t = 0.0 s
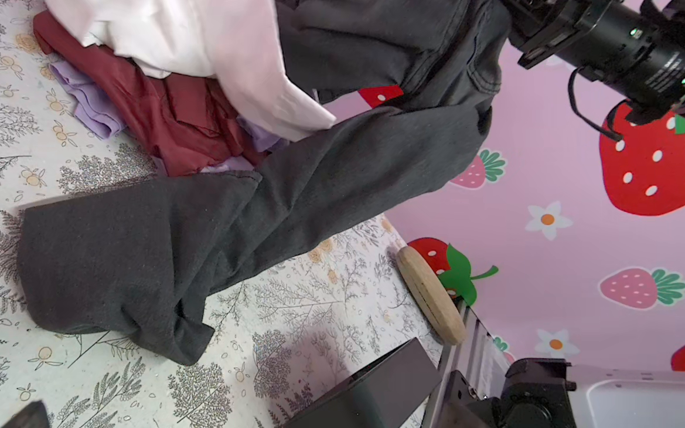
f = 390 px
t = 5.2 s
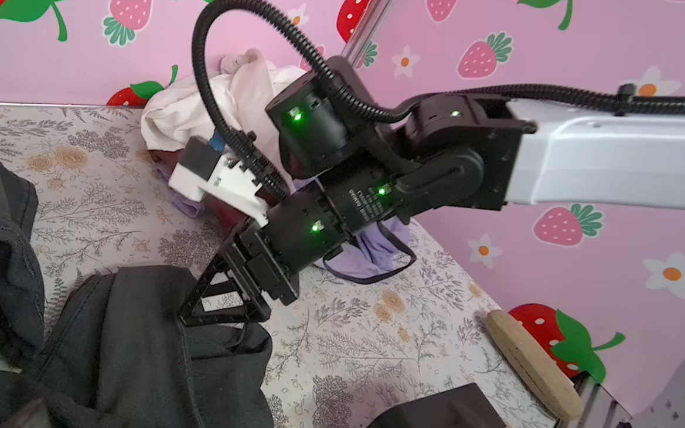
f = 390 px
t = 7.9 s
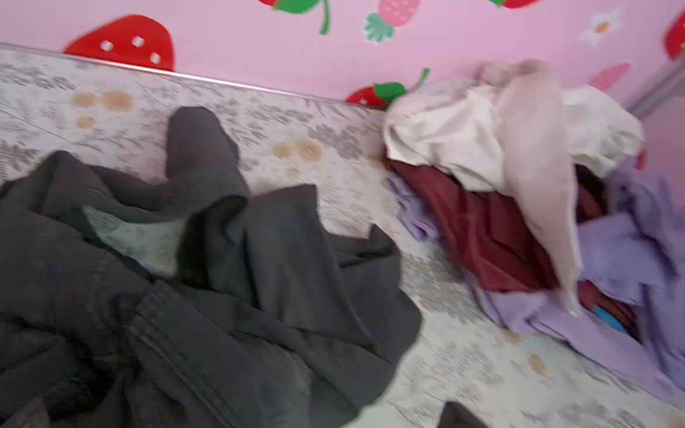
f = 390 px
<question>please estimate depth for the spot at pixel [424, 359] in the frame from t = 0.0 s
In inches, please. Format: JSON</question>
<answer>{"estimate_in": 16.3}</answer>
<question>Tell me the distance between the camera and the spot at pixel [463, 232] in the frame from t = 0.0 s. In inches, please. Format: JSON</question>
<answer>{"estimate_in": 32.4}</answer>
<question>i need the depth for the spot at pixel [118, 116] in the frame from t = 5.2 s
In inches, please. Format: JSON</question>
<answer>{"estimate_in": 22.0}</answer>
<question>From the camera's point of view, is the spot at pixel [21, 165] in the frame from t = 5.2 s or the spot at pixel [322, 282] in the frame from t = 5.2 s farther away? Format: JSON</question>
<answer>{"estimate": "spot at pixel [322, 282] in the frame from t = 5.2 s"}</answer>
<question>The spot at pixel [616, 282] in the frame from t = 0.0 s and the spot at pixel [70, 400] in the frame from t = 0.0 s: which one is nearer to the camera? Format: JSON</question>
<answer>{"estimate": "spot at pixel [70, 400] in the frame from t = 0.0 s"}</answer>
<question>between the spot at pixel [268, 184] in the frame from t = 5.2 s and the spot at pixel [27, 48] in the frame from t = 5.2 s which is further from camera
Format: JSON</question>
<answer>{"estimate": "spot at pixel [27, 48] in the frame from t = 5.2 s"}</answer>
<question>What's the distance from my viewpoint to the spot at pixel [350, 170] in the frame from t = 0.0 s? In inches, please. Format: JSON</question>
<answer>{"estimate_in": 13.6}</answer>
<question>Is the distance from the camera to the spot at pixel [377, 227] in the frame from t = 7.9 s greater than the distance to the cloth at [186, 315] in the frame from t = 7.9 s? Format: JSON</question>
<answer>{"estimate": true}</answer>
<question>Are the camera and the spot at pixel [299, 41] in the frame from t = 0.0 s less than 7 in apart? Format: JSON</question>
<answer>{"estimate": false}</answer>
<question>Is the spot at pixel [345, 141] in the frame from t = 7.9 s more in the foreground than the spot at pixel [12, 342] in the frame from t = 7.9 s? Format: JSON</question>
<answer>{"estimate": false}</answer>
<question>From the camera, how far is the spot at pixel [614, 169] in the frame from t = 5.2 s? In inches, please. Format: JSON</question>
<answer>{"estimate_in": 10.6}</answer>
